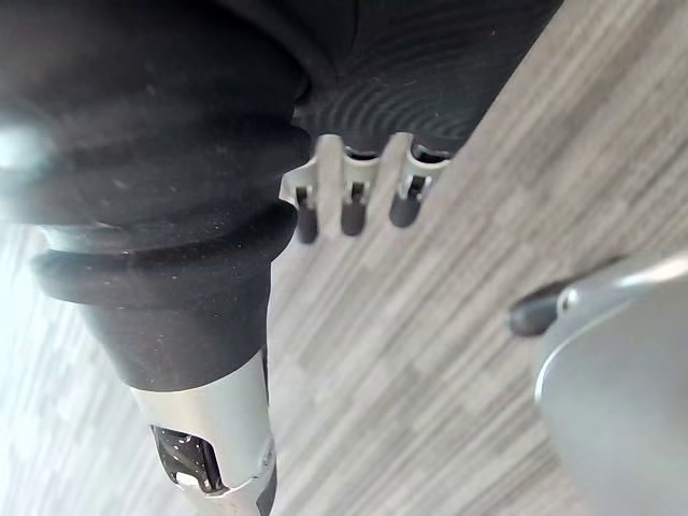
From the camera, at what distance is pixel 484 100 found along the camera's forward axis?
0.258 ft

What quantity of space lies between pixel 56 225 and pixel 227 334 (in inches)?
1.29

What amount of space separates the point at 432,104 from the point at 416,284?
49.6cm

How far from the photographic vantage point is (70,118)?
0.040 m

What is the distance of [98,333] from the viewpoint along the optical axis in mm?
62

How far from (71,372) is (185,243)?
1304 mm

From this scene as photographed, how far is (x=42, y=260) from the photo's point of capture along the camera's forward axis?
0.179 feet

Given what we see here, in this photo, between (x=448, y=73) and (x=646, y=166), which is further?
(x=646, y=166)

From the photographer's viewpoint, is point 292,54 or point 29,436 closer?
point 292,54

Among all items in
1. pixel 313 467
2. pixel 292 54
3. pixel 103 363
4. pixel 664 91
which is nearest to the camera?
pixel 292 54

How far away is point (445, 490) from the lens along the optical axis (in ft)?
1.826

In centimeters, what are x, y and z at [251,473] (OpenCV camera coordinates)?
(-2.1, 5.2, 8.2)

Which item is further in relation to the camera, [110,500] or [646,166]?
[110,500]

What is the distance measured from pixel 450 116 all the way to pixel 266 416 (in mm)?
89

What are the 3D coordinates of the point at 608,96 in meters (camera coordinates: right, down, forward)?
(0.376, -0.236, 0.434)

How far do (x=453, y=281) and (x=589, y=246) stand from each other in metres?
0.188

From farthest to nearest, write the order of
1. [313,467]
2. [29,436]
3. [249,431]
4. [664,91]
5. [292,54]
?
[29,436]
[313,467]
[664,91]
[249,431]
[292,54]

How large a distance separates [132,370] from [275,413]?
69.8 cm

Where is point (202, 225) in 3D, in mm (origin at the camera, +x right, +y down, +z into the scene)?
(-21, -7, 53)

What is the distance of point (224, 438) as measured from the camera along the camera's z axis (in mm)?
74

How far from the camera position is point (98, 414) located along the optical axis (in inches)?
38.00

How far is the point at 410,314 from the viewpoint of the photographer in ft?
1.843

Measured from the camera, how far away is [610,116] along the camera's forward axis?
0.435 metres
